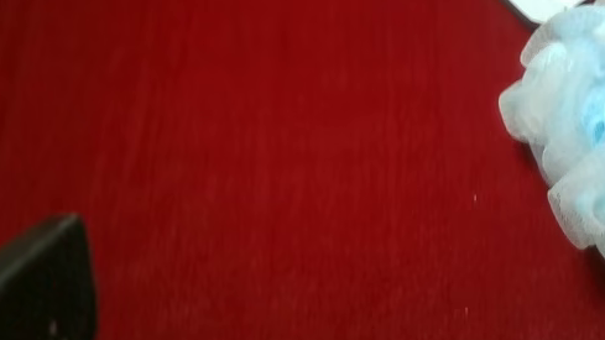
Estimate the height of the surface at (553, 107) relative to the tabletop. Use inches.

2.9 inches

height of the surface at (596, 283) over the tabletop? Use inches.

0.0 inches

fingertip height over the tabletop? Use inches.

9.2 inches

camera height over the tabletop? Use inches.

14.1 inches

